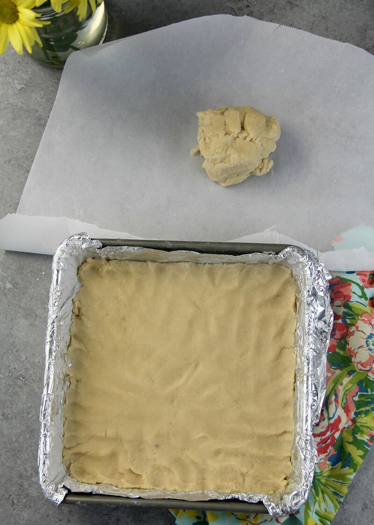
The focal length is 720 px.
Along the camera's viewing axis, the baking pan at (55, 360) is 0.599 m out.
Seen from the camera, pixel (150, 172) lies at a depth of 0.677 m.
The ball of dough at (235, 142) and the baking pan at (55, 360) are 0.243 m apart.
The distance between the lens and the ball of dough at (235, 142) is 0.639 m.
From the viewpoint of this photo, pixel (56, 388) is 0.598 m away.
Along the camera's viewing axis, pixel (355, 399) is 0.655 m out.
